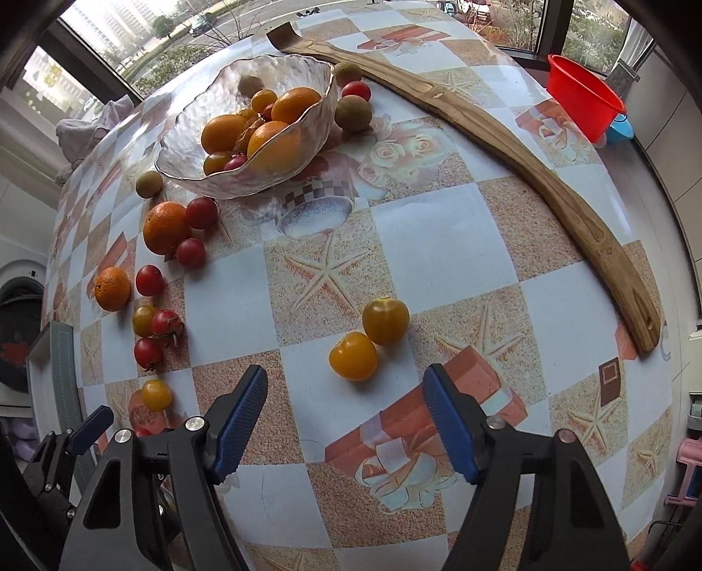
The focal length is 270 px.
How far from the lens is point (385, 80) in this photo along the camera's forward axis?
0.15m

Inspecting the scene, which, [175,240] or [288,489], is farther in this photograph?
[175,240]

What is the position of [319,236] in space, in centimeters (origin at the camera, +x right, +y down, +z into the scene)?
(-1.4, -3.6, 14.8)

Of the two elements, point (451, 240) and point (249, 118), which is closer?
point (451, 240)

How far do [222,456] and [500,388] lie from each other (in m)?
0.12

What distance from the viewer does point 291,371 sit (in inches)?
5.36

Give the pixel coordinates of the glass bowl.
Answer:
(228, 175)

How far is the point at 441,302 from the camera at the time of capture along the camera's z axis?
12.8cm

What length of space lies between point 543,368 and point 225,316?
18.2 cm

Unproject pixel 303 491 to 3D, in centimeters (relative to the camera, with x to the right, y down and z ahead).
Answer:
(-2.3, 10.6, 12.1)

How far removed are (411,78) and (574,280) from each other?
0.18 meters

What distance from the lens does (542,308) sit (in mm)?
114

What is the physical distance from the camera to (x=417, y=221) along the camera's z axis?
0.14m

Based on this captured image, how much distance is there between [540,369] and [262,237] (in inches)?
6.87

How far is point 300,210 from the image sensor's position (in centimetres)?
15.5

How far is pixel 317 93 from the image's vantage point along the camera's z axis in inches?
5.45

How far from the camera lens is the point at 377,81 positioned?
163 millimetres

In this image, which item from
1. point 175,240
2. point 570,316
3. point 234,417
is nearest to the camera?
point 234,417
